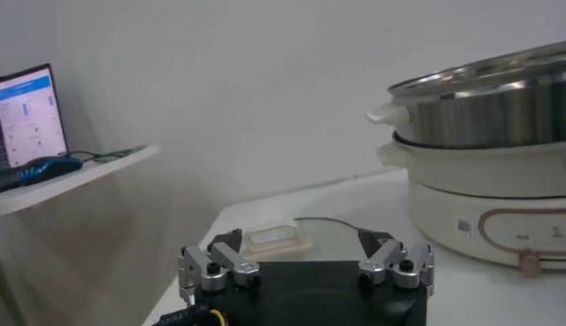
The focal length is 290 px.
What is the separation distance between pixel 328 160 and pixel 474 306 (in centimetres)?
48.0

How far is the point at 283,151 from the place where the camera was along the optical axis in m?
0.746

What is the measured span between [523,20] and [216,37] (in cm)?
67.6

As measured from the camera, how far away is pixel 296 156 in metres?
0.746

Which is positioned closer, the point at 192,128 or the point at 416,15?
the point at 416,15

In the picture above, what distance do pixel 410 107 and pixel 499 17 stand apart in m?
0.467

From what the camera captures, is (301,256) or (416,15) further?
(416,15)

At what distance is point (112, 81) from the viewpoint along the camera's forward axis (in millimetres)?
749

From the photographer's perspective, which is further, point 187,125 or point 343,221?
point 187,125

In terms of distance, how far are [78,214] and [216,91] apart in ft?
1.902

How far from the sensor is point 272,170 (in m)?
0.763

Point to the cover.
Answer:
(273,236)

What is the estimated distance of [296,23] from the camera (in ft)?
2.174

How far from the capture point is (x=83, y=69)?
0.748 m

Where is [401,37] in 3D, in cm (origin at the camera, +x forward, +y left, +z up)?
(64.6, -25.8, 28.6)

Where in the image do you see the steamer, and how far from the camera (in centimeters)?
(495, 112), 27.9 centimeters

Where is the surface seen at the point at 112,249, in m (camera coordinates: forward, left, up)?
(0.885, 0.532, -0.256)

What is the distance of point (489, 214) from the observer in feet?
1.033

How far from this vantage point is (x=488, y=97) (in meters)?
0.279
